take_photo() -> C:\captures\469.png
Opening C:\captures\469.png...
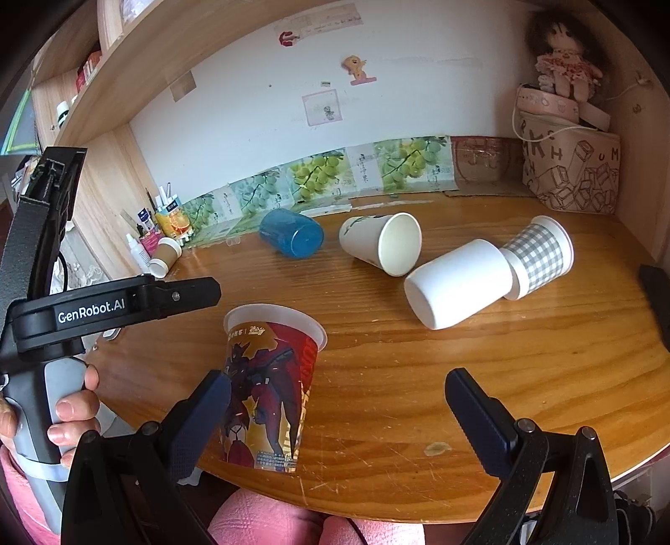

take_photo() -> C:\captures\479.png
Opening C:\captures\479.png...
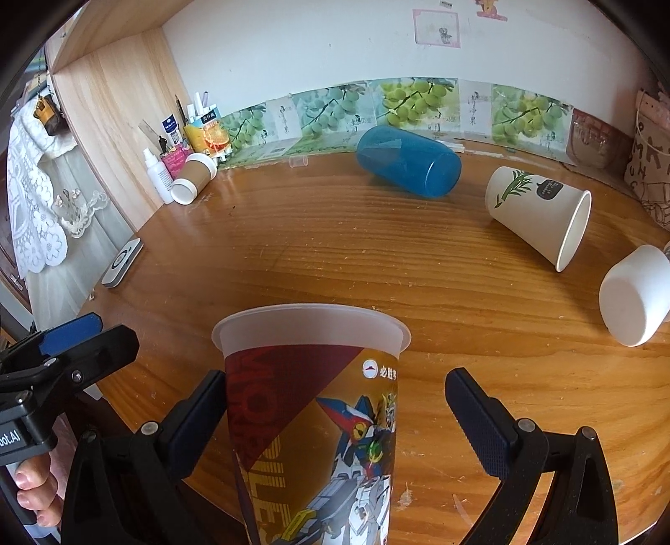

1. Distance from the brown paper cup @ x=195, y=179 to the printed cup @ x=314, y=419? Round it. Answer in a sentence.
The distance of the printed cup @ x=314, y=419 from the brown paper cup @ x=195, y=179 is about 45 cm.
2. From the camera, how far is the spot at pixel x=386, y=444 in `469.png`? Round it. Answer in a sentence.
The camera's distance to the spot at pixel x=386, y=444 in `469.png` comes out to 17 cm.
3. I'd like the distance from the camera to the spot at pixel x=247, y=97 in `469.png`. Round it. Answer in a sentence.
From where the picture was taken, the spot at pixel x=247, y=97 in `469.png` is about 41 cm away.
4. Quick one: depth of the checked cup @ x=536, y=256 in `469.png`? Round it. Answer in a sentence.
Judging by eye, the checked cup @ x=536, y=256 in `469.png` is 19 cm from the camera.
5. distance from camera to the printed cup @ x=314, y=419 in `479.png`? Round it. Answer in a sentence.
The camera's distance to the printed cup @ x=314, y=419 in `479.png` comes out to 7 cm.
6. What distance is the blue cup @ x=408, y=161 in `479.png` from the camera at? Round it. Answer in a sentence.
Relative to the camera, the blue cup @ x=408, y=161 in `479.png` sits at a depth of 22 cm.
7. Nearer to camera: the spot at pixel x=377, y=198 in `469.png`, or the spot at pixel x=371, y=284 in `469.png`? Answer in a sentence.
Measured from the camera, the closer of the spot at pixel x=377, y=198 in `469.png` and the spot at pixel x=371, y=284 in `469.png` is the spot at pixel x=371, y=284 in `469.png`.
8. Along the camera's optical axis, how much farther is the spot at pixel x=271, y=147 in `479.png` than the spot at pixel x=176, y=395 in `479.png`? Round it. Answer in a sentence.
The extra depth of the spot at pixel x=271, y=147 in `479.png` over the spot at pixel x=176, y=395 in `479.png` is 29 cm.
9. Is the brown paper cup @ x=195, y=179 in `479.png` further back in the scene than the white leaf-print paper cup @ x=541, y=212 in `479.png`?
Yes
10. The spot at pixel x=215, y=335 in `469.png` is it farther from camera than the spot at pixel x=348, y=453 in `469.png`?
Yes
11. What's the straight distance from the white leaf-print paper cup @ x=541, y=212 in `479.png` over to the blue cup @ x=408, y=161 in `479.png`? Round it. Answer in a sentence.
The white leaf-print paper cup @ x=541, y=212 in `479.png` and the blue cup @ x=408, y=161 in `479.png` sit about 13 cm from each other.
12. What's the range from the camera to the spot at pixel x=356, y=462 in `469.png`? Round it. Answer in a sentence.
From where the picture was taken, the spot at pixel x=356, y=462 in `469.png` is about 16 cm away.
